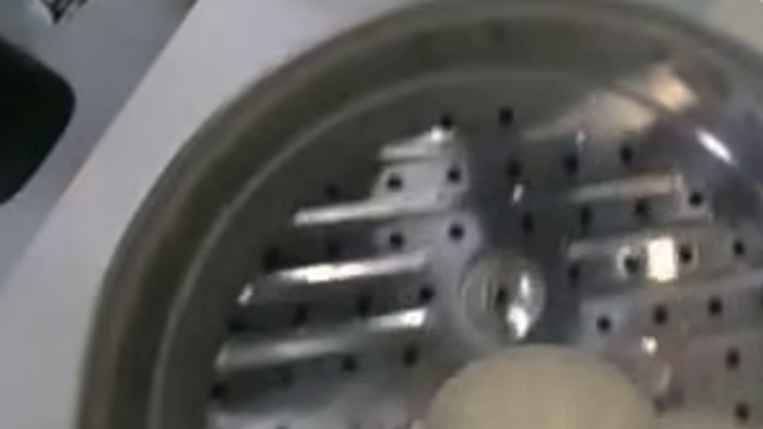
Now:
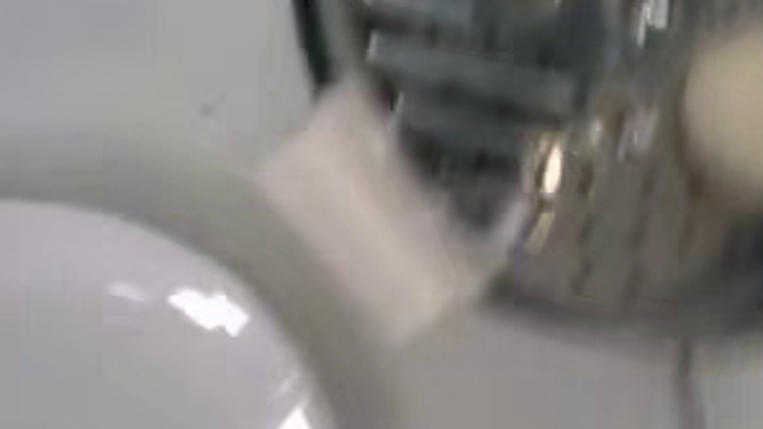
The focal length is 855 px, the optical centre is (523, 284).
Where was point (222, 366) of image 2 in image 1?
out of view
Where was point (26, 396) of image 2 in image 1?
out of view
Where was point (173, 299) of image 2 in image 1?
out of view
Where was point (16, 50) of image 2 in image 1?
out of view
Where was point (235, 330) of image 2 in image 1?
out of view
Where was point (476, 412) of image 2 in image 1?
out of view
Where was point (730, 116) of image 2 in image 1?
out of view
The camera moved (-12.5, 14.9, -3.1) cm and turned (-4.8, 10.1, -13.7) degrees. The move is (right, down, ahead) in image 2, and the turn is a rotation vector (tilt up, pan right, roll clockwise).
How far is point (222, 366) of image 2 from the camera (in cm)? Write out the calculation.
Match in image 1: out of view, so can't triangulate
Depth ≈ 45.8 cm
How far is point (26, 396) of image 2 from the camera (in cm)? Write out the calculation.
Match in image 1: out of view, so can't triangulate
Depth ≈ 42.9 cm
